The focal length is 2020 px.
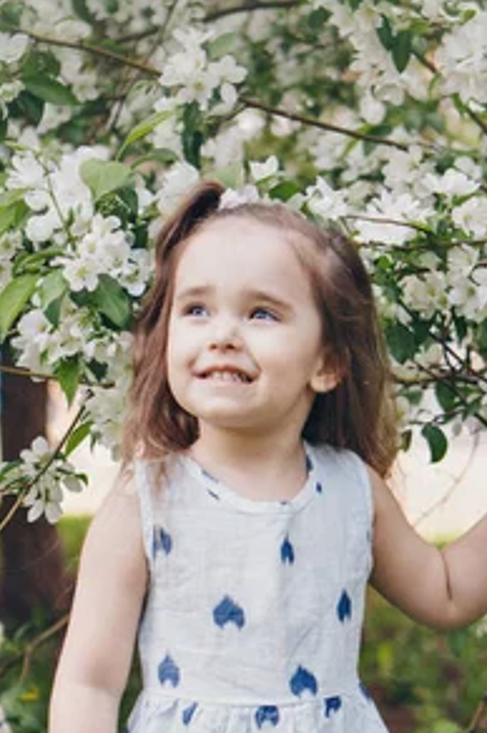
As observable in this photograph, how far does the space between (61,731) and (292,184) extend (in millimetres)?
734

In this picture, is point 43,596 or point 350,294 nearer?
point 350,294

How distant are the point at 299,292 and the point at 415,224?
8.8 inches

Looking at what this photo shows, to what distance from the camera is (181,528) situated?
224 cm

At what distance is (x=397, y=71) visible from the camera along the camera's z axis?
2791 mm

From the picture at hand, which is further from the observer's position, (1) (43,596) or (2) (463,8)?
(1) (43,596)

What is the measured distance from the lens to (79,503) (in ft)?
35.1

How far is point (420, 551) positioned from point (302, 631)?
0.83 feet

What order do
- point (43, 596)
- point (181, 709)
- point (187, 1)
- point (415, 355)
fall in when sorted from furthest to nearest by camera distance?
1. point (43, 596)
2. point (187, 1)
3. point (415, 355)
4. point (181, 709)

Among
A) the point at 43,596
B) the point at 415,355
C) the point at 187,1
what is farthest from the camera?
the point at 43,596

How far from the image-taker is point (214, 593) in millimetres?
2225

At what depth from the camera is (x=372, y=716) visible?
2315 millimetres

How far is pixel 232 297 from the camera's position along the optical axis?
2226 millimetres

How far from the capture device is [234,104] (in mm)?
2887

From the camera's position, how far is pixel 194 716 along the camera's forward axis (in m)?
2.20

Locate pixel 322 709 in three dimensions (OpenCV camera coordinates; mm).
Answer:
(88, 381, 2234)

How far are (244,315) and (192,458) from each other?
18 cm

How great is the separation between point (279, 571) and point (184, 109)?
2.53 ft

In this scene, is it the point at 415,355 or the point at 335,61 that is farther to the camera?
the point at 335,61

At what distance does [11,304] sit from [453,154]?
80 centimetres

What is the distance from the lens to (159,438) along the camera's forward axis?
91.5 inches

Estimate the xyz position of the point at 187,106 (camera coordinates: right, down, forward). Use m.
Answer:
(-0.08, -0.35, 2.73)

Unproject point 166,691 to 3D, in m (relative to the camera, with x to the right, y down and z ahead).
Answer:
(-0.09, 0.36, 2.24)
